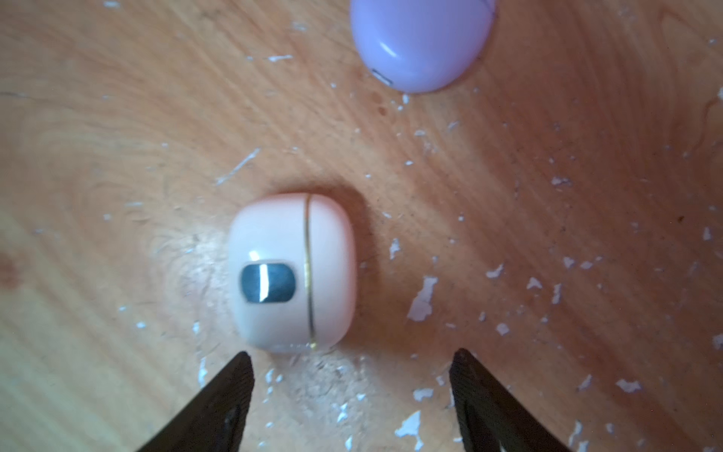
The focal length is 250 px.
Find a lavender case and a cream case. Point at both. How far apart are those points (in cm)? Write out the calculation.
Lavender case: at (423, 42), depth ~ 8.3 cm
Cream case: at (291, 274), depth ~ 8.4 cm
Offset across the image ~ 8.4 cm
Depth offset = 8.4 - 8.3 = 0.1 cm
Distance = sqrt(offset across the image**2 + depth offset**2) = sqrt(8.4**2 + 0.1**2) = 8.4 cm
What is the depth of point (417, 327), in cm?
11.0
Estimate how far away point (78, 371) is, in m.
0.109
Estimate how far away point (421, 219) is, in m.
0.107
